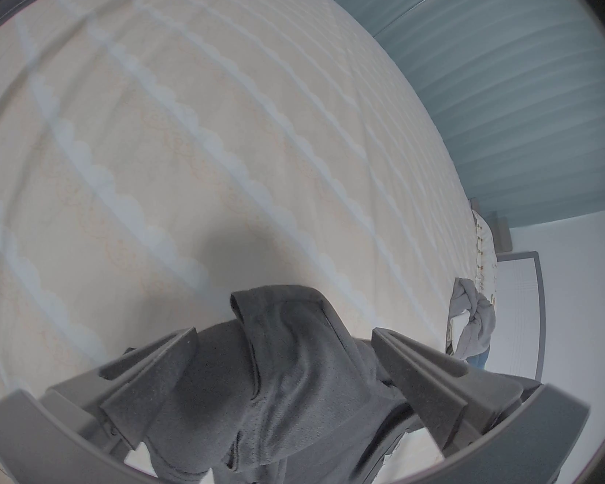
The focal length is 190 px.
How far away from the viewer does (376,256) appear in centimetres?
22.0

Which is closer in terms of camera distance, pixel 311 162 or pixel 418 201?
pixel 311 162

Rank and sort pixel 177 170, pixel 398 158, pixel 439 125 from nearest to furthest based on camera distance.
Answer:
pixel 177 170 → pixel 398 158 → pixel 439 125

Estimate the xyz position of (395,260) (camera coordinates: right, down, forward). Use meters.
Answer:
(0.127, 0.025, 0.248)

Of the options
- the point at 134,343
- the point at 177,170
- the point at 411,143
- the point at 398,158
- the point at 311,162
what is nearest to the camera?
the point at 134,343

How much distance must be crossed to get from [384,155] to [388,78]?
0.410 metres

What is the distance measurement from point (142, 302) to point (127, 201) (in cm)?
6.1

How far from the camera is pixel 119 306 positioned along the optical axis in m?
0.076

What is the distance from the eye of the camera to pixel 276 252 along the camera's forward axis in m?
0.143

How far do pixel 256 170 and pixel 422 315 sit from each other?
34.8 centimetres

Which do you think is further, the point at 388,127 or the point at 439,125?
the point at 439,125

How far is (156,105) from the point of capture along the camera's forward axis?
0.314 feet

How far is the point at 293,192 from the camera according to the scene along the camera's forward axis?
0.159 meters

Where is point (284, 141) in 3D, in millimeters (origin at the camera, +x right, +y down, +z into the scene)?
(-15, -91, 160)

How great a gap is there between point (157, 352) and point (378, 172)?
0.295 metres

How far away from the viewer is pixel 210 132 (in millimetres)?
120

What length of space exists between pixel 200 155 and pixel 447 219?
2.000 feet

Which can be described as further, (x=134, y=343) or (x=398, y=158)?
(x=398, y=158)

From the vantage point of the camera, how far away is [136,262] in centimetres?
8.5

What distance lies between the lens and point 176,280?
99mm

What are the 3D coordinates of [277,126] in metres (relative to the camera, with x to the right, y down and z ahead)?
(-0.021, -0.107, 0.158)

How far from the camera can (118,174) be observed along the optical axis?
0.081 m

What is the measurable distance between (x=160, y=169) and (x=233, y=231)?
0.213ft
